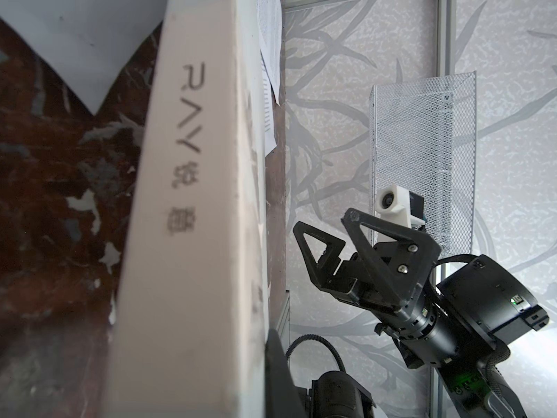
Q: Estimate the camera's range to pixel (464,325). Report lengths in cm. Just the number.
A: 27
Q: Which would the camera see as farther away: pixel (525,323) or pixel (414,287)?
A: pixel (525,323)
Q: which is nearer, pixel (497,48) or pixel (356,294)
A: pixel (356,294)
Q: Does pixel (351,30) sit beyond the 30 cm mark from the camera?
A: yep
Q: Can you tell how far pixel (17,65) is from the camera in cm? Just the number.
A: 6
